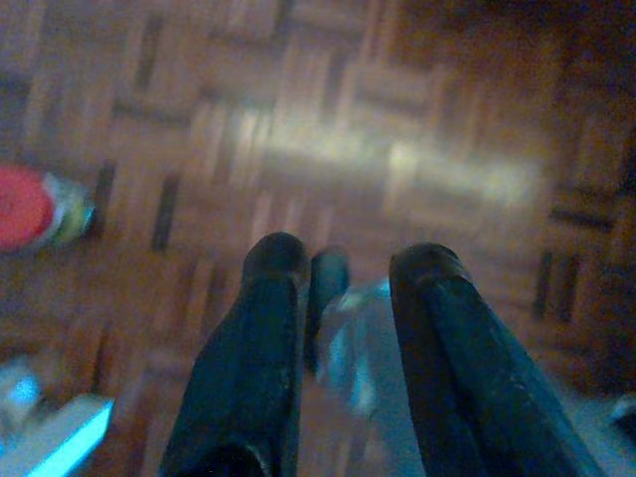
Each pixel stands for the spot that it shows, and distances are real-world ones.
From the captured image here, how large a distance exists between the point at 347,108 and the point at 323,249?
0.24m

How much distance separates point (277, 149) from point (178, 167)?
0.17 meters

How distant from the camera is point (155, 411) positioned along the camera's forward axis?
645mm

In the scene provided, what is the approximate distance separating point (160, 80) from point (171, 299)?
1.170 ft

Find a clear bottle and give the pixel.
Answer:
[364,349]

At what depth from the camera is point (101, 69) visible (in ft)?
2.11

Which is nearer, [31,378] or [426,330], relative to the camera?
[426,330]

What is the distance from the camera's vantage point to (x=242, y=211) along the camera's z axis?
0.66m

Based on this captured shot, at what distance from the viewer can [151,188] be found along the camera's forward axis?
0.65m

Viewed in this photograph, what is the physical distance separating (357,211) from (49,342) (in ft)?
1.74

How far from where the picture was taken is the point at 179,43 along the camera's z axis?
0.66 m

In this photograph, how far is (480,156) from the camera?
2.262 ft

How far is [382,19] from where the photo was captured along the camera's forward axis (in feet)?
2.23

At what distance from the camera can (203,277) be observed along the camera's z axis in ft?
2.14

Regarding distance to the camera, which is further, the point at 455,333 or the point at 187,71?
the point at 187,71

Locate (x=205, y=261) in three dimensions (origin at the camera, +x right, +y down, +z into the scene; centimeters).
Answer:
(-18.0, 3.7, 65.3)

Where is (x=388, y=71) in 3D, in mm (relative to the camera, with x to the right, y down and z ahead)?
(121, -285, 679)
